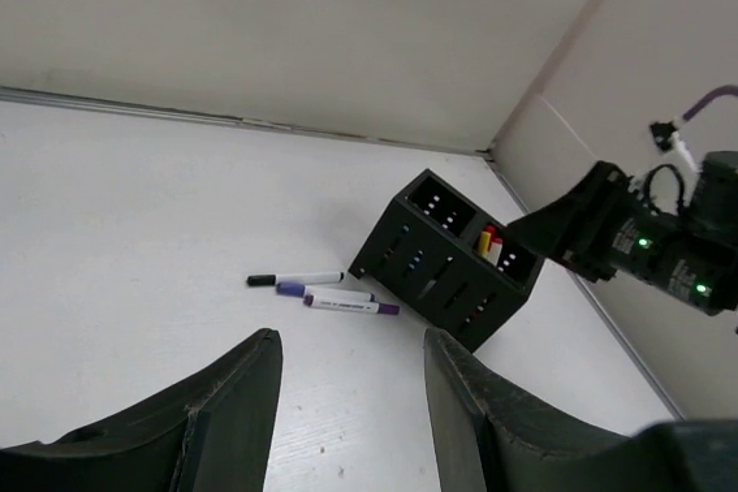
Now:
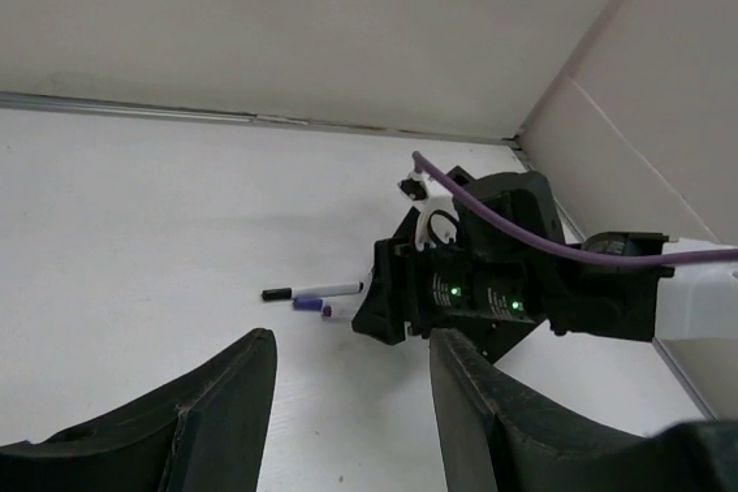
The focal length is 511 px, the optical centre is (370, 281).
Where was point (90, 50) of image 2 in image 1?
[85, 49]
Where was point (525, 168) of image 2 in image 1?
[498, 179]
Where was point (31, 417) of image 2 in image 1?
[24, 381]
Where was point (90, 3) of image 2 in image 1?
[88, 5]
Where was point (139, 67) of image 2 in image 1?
[132, 68]
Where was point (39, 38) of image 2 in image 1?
[37, 36]
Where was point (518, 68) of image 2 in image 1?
[490, 83]
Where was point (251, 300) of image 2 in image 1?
[236, 284]
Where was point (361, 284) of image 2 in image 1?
[341, 274]
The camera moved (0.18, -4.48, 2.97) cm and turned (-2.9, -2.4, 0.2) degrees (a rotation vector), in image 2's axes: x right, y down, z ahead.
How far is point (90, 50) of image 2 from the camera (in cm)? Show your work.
Same point in image 1: (85, 49)
Lens distortion: small
With the camera's turn undone = (85, 49) rotated by (2.9, 2.4, -0.2) degrees = (105, 24)
Disparity in y = 24 - 50 = -26 px
Pixels from centre = 24 - 281 = -257 px
Depth = (focal length * move down - pixels from centre * move ahead) / disparity = (511 * (-4.48) - (-257) * 2.97) / (-26) = (-2289.28 - (-763.29)) / (-26) = -1525.99 / (-26) = 58.7 cm
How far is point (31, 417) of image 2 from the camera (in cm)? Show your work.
Same point in image 1: (24, 381)
Lens distortion: small
With the camera's turn undone = (24, 381) rotated by (2.9, 2.4, -0.2) degrees = (57, 353)
Disparity in y = 353 - 417 = -64 px
Pixels from centre = 353 - 281 = 72 px
Depth = (focal length * move down - pixels from centre * move ahead) / disparity = (511 * (-4.48) - 72 * 2.97) / (-64) = (-2289.28 - 213.84) / (-64) = -2503.12 / (-64) = 39.1 cm
